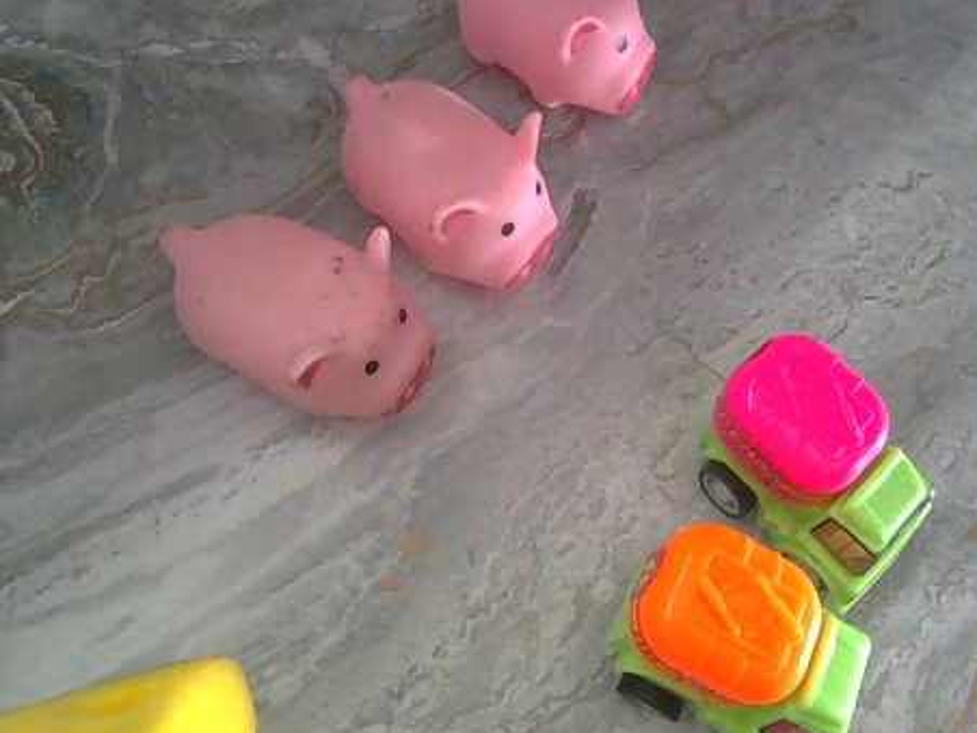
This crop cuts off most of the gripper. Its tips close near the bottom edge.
Question: Distance from the end of the fingers to the orange-topped toy located at (725, 628), please.
Answer: Estimated at 45 mm.

